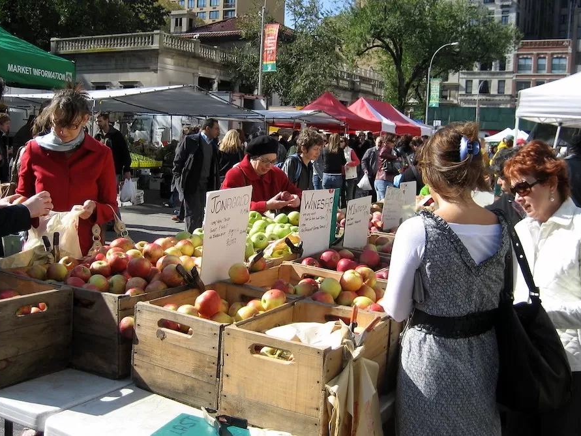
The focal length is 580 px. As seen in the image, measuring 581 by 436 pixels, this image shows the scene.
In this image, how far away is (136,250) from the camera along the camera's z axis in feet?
9.68

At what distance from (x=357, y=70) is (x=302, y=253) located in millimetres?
45781

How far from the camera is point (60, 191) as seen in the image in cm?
342

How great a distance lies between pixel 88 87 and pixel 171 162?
1059 cm

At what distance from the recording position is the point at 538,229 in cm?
247

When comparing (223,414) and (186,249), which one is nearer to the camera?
(223,414)

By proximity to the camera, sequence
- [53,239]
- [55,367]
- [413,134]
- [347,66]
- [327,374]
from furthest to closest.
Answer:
[347,66], [413,134], [53,239], [55,367], [327,374]

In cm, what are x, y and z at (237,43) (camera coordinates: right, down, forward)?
(-370, -1222, 4035)

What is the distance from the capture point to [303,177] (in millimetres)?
7370

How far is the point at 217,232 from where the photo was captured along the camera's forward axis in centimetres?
260

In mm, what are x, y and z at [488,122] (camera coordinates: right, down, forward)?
(20654, -9984, 59960)

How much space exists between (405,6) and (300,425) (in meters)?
38.8

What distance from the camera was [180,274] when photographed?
2.54m

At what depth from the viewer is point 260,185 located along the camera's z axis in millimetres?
4616

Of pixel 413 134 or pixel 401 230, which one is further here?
pixel 413 134

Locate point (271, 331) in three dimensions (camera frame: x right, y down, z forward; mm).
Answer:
(-67, 406, 2052)

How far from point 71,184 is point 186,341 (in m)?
1.80

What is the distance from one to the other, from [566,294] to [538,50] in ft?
273

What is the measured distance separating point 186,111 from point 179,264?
33.3 ft

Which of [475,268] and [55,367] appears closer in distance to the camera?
[475,268]

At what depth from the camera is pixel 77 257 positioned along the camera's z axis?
3.16 metres

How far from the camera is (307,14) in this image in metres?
28.2

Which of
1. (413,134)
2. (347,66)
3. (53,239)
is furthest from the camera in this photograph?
(347,66)
